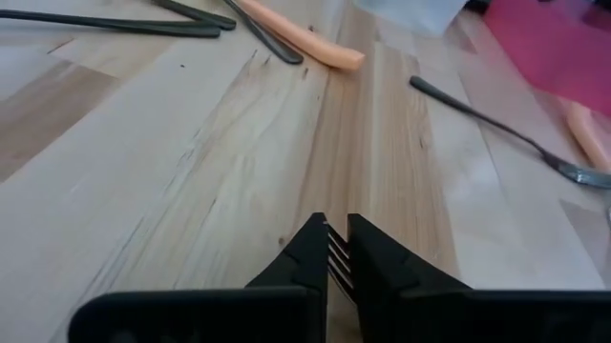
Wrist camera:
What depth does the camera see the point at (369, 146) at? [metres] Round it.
I'd estimate 0.18m.
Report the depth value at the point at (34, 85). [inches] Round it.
Around 5in.
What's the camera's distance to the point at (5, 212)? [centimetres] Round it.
Approximately 10cm.
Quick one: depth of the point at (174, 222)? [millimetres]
Around 110mm.
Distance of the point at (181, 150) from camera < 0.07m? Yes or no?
no
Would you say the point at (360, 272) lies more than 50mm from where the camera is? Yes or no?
yes
